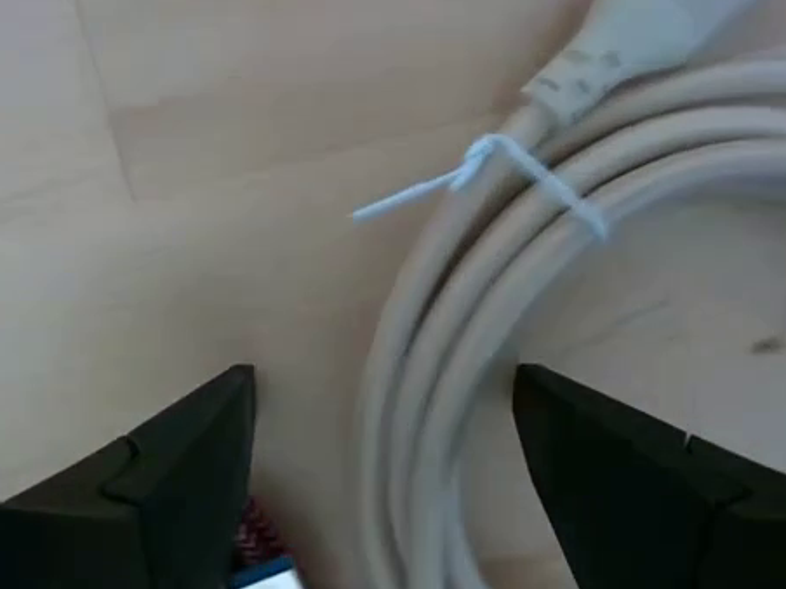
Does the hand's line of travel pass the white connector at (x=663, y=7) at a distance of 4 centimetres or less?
No
